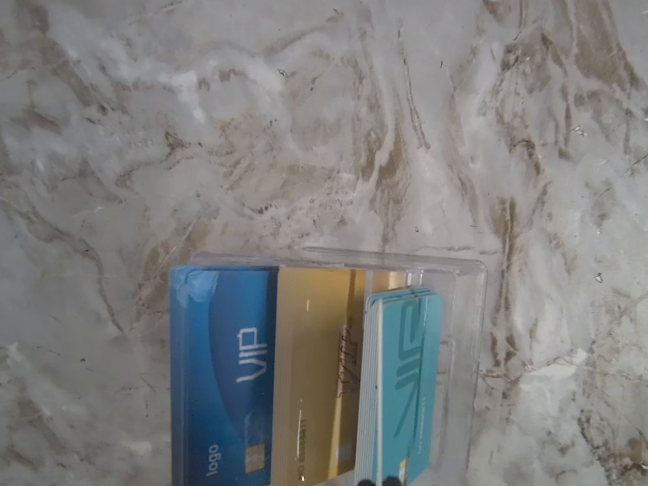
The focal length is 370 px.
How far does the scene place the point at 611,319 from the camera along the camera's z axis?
15.7 cm

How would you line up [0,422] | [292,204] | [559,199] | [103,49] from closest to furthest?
[559,199], [292,204], [103,49], [0,422]

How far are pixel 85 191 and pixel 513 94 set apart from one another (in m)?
0.239

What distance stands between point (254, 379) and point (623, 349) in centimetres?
17.1

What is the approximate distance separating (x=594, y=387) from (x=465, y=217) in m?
0.101

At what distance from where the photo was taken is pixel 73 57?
0.242 meters

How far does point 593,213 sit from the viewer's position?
0.160m

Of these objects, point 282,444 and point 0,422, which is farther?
point 0,422

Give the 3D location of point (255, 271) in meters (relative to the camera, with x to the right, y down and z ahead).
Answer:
(-0.025, 0.012, 0.150)

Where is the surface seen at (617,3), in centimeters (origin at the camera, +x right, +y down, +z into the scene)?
(12.9, -9.8, 15.8)

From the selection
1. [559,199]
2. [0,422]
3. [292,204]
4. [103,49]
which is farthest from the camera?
[0,422]

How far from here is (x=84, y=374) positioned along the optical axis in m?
0.247

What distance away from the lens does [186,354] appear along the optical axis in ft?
0.466

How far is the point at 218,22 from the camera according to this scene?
8.49 inches

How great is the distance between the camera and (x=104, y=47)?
0.236 metres

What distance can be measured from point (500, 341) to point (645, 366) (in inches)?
2.69

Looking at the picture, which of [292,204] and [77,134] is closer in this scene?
[292,204]

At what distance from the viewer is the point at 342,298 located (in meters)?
0.147

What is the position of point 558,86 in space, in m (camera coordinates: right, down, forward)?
(0.108, -0.067, 0.165)

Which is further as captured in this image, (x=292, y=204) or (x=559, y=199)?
(x=292, y=204)

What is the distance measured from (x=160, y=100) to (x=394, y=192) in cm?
13.7

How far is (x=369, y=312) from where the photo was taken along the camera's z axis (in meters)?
0.138

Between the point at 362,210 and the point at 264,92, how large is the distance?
3.02 inches
